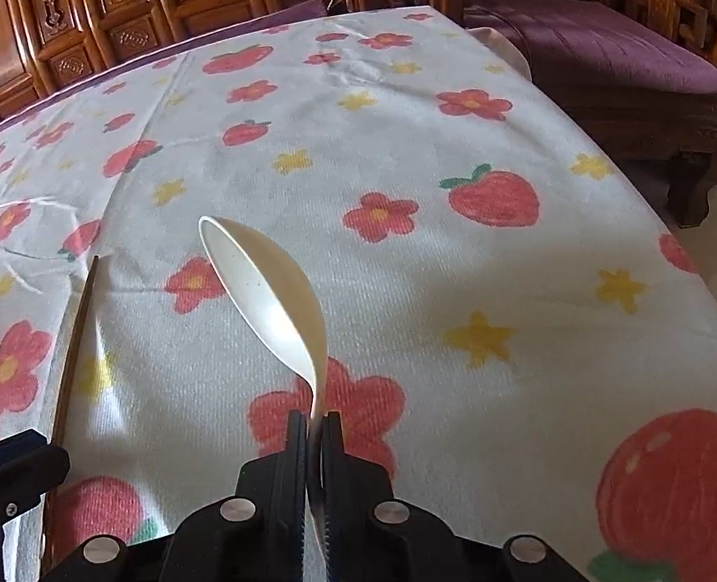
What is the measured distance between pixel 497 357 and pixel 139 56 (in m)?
1.248

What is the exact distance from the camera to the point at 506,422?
0.139 m

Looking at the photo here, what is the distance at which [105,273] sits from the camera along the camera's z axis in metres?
0.212

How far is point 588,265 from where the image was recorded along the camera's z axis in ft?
0.588

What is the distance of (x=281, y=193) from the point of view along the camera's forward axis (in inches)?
9.24

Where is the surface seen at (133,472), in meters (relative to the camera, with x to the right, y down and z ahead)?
(-0.084, 0.068, 0.138)

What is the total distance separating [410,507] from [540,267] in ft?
0.445

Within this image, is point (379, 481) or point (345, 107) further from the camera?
point (345, 107)

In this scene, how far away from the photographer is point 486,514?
0.393 feet

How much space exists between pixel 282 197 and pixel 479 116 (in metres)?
0.145

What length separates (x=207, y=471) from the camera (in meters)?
0.137

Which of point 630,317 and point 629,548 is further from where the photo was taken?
point 630,317

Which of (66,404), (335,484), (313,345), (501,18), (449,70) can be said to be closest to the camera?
(335,484)

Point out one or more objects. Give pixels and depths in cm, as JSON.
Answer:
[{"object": "purple cushion", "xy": [599, 39], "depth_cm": 60.5}, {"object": "white spoon", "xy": [267, 294], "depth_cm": 13.2}, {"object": "chopstick", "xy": [79, 329], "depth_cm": 18.5}]

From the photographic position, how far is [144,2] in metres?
0.881

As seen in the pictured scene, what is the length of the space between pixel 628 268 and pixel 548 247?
1.62 inches

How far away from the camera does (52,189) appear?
0.294 meters

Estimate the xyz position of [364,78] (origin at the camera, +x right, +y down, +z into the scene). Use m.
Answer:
(0.009, -0.174, 0.328)
